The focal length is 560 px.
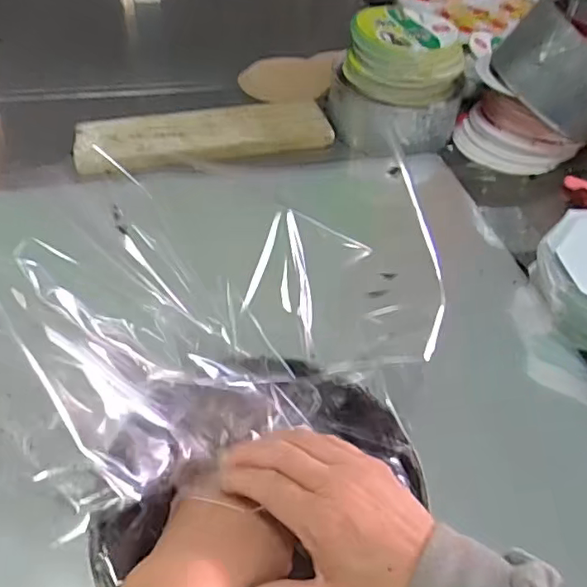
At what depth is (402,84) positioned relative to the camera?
697 millimetres

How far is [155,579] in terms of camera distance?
259mm

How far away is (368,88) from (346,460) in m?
0.555

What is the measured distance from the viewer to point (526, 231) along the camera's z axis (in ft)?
2.605

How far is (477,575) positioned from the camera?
0.879ft

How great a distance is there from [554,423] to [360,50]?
0.507 metres

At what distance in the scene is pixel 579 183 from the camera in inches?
28.79

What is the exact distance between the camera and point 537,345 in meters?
0.591

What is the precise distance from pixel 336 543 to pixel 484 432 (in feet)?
1.350

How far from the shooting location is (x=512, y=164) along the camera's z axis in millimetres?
773

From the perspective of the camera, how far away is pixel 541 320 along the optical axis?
1.910 feet

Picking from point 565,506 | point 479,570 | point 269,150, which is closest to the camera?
point 479,570

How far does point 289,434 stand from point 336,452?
28mm

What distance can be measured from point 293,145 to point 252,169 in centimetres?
8.2

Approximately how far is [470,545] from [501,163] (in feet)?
1.991

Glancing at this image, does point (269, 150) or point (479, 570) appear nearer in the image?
point (479, 570)

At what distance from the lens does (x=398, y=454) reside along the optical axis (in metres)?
0.353

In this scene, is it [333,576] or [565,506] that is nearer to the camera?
[333,576]

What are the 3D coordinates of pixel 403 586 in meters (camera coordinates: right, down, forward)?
(0.053, 0.141, 0.271)

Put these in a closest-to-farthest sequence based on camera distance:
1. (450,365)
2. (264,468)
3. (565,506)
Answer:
(264,468) < (565,506) < (450,365)

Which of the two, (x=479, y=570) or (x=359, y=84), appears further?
(x=359, y=84)

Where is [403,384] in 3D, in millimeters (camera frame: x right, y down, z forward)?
(141, 117, 729)

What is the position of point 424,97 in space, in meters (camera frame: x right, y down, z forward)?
(0.166, -0.249, 0.717)
